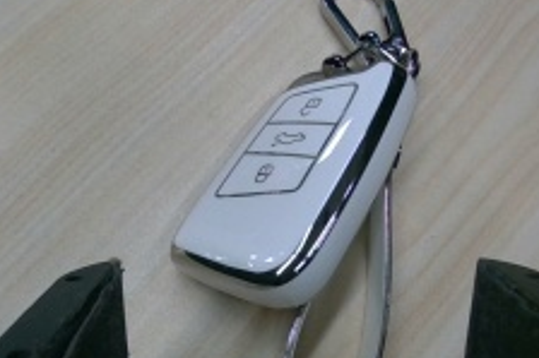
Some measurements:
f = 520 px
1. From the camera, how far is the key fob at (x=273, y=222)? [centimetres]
Roughly 11.5cm
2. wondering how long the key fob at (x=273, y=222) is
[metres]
Roughly 0.068m
